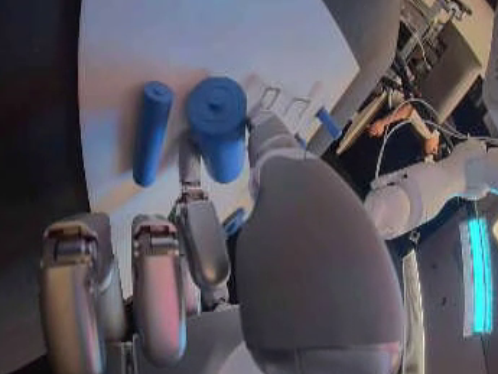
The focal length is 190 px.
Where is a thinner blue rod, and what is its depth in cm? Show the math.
Pixel: (150, 133)
Endpoints: (144, 187), (158, 82)
Span in the image = sqrt((158 - 144)^2 + (187 - 82)^2) = 106 px
True span ≈ 4.7 cm
Depth = focal length * true span / span in the image = 190 * 4.7 / 106 = 8.4 cm
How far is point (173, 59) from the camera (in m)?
0.083
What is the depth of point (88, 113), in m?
0.070
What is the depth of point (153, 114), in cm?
7.7
